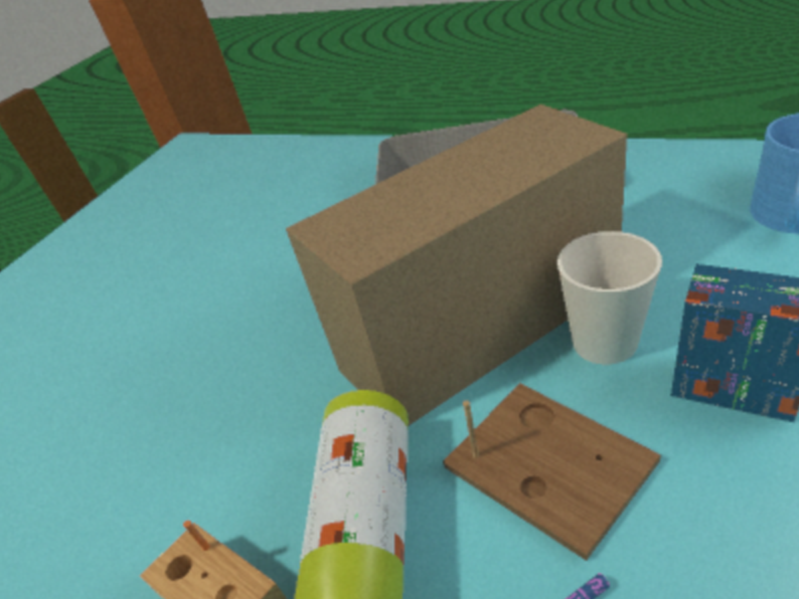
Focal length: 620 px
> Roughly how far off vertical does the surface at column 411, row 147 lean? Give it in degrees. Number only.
0
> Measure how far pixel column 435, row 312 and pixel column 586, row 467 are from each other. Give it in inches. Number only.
6
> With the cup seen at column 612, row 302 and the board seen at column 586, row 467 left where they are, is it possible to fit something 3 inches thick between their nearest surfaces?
No
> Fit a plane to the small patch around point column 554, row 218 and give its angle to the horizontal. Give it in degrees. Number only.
90
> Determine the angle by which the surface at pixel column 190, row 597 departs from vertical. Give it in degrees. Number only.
90
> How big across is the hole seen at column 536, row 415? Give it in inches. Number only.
1
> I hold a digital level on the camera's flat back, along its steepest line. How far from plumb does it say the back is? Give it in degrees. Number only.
38
